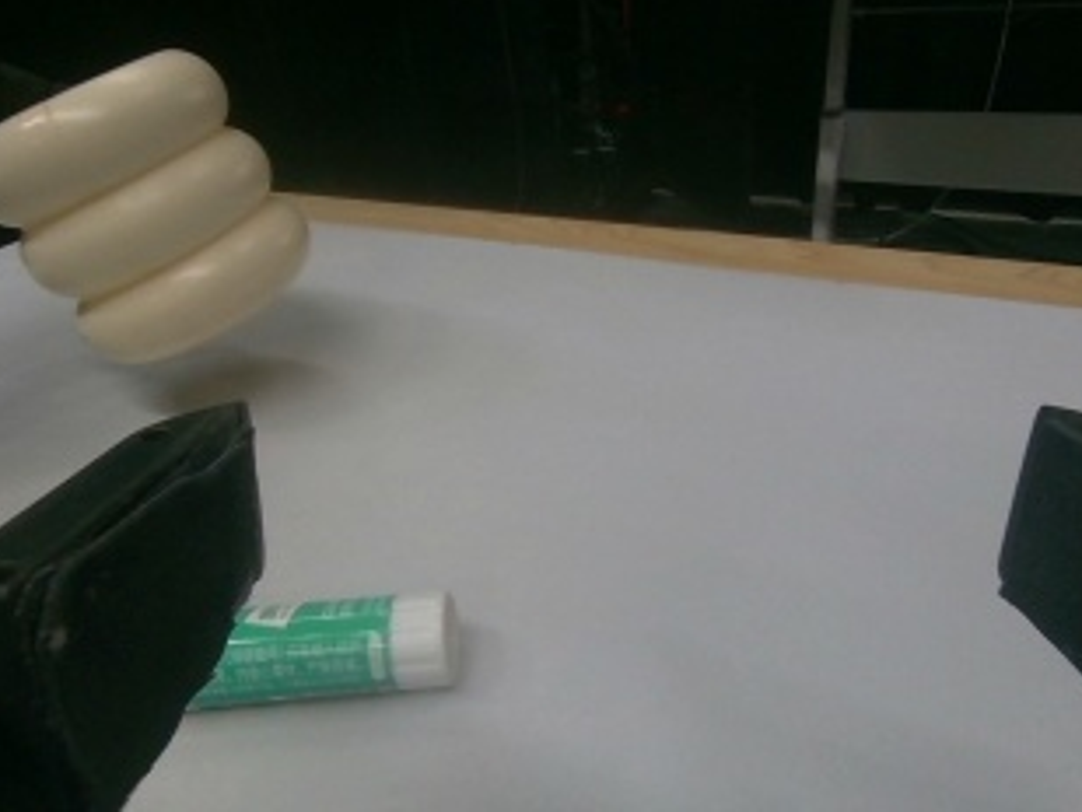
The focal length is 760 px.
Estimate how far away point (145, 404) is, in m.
0.359
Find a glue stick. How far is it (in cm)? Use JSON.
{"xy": [369, 645], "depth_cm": 19.8}
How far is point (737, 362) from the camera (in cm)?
33.7
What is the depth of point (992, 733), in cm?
18.3
